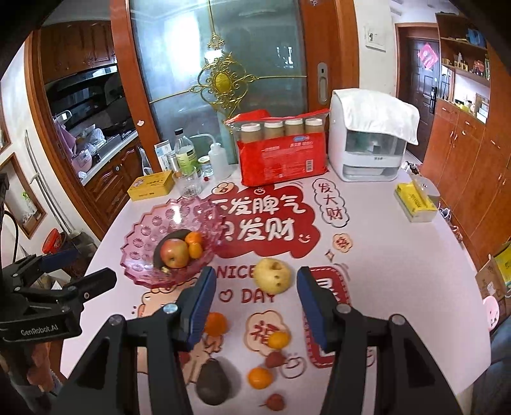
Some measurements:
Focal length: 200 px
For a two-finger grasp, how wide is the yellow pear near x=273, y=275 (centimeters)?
I'd say 7.1 cm.
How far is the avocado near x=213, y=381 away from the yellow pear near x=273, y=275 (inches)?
Somewhere around 8.3 in.
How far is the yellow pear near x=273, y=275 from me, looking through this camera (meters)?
Approximately 0.332 m.
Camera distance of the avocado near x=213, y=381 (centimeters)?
About 20.9 cm from the camera.
